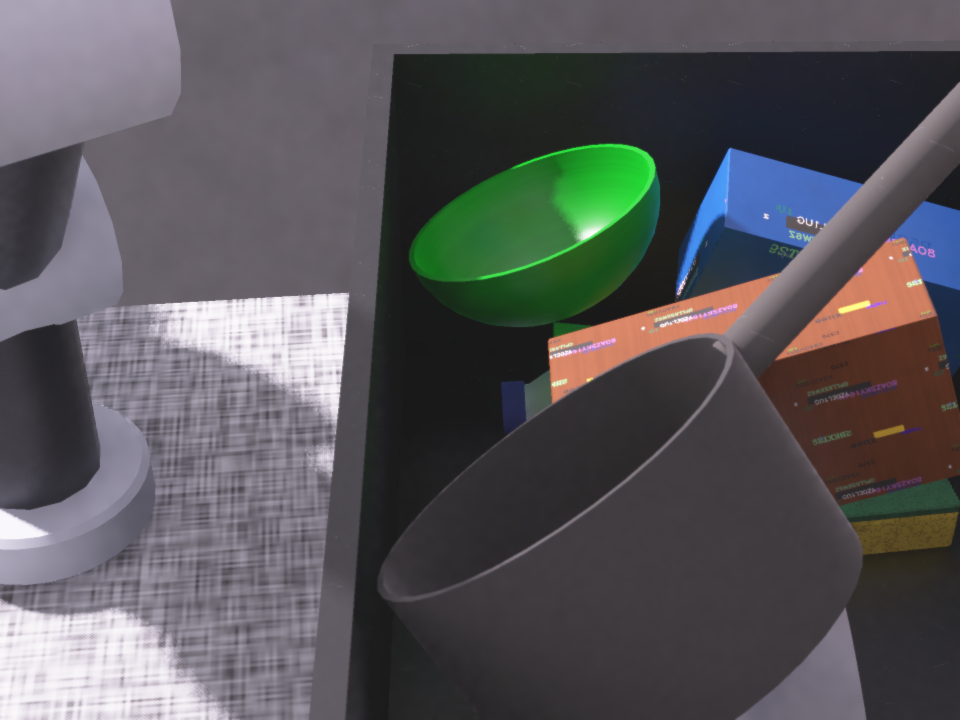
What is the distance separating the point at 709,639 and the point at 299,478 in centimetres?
45.0

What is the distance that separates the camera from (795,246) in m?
0.900

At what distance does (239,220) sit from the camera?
147.7 cm

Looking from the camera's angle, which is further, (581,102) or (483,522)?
(581,102)

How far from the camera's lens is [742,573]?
0.596m

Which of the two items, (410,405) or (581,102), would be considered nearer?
(581,102)

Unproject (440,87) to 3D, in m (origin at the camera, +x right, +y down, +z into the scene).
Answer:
(-0.023, -0.158, 0.970)

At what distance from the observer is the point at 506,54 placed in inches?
37.70

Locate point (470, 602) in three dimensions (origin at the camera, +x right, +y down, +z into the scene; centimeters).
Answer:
(-0.3, 8.6, 59.8)

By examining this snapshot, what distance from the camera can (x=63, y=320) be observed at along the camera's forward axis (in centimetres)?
87.5

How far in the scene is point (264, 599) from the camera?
92.2cm

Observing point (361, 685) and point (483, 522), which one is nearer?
point (361, 685)

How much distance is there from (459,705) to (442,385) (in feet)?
0.861

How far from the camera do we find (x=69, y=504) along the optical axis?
3.056ft

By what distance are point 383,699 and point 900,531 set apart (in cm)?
31.4

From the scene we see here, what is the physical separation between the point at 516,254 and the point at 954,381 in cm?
31.3

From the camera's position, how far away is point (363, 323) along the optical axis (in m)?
0.753
